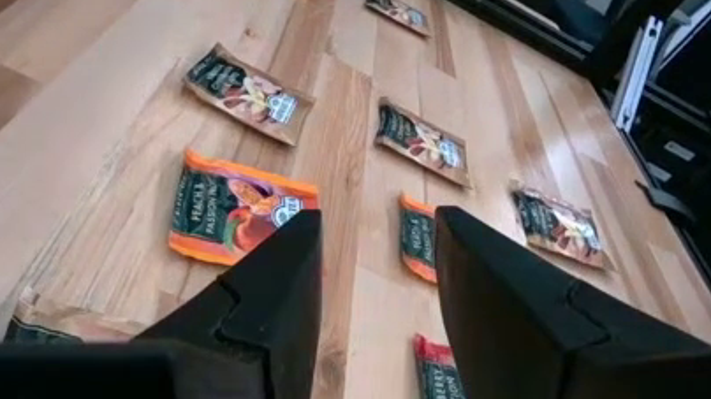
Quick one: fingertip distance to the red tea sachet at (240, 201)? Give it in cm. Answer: 17.8
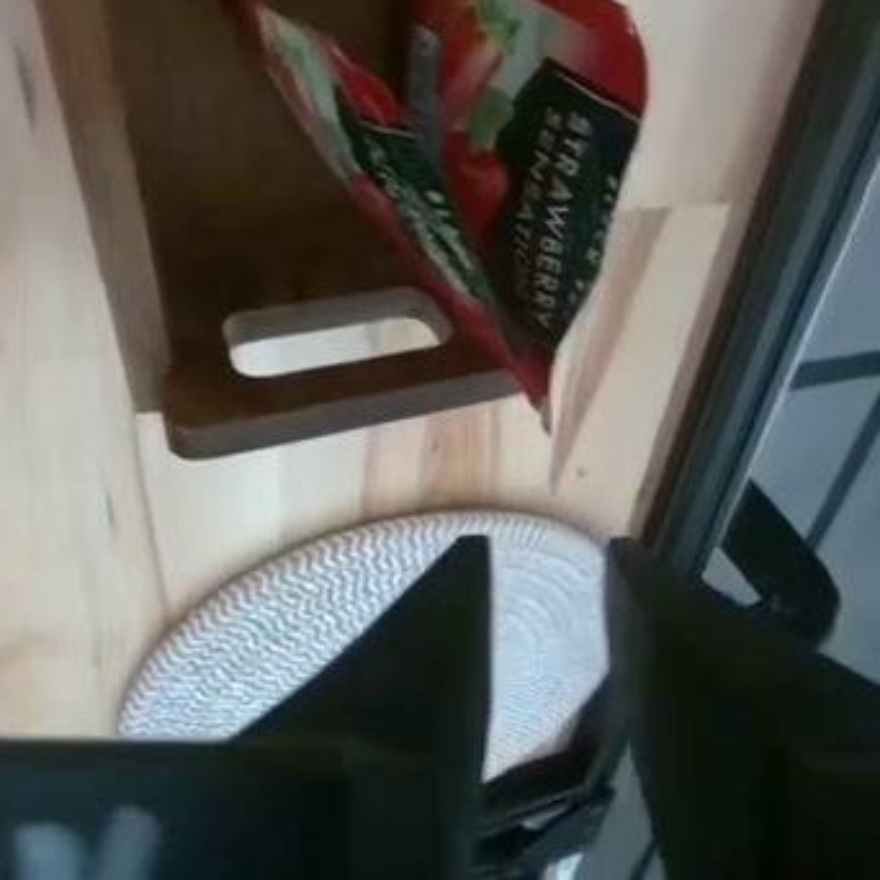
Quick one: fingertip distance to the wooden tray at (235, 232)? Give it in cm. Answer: 11.5
